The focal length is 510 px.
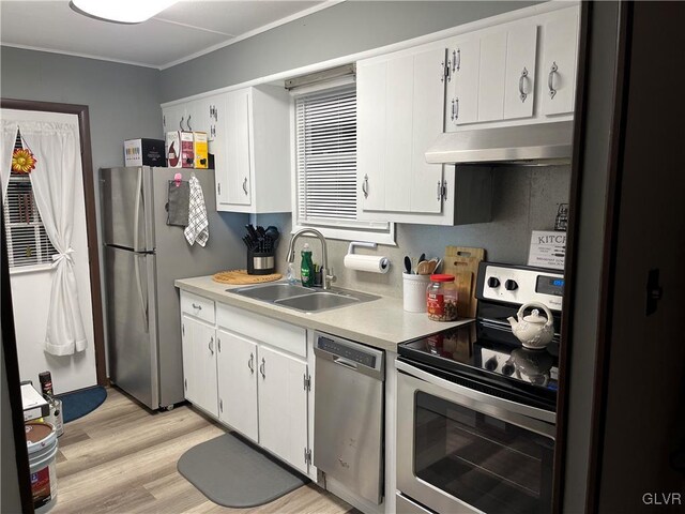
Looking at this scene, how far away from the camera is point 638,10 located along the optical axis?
926 millimetres

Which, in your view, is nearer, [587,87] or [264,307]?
[587,87]

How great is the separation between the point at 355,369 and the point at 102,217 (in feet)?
8.46

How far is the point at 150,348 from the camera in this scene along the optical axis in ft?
11.1

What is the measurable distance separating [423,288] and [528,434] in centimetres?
95

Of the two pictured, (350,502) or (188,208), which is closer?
(350,502)

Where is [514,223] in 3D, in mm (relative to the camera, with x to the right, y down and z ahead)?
(762, -150, 2252)

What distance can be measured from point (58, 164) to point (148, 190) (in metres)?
0.89

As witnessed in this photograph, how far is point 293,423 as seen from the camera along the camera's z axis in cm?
259

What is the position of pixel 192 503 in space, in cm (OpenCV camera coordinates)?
(-73, 120, 247)

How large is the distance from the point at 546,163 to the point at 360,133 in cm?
92

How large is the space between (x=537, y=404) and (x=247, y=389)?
1.76 metres

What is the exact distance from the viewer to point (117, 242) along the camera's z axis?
363 cm

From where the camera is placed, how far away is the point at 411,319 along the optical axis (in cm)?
234

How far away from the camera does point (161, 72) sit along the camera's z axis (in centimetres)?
403

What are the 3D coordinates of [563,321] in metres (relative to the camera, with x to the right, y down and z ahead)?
(0.46, 0.13, 1.05)

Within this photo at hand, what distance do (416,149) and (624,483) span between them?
60.9 inches

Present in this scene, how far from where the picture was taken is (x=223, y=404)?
3107 millimetres

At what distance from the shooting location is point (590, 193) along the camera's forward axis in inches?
39.0

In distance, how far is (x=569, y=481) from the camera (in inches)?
41.9

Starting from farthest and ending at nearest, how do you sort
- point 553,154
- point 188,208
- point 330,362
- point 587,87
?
point 188,208 > point 330,362 > point 553,154 > point 587,87

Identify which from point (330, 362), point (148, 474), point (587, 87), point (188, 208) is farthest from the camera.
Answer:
point (188, 208)

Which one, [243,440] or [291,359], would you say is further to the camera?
[243,440]
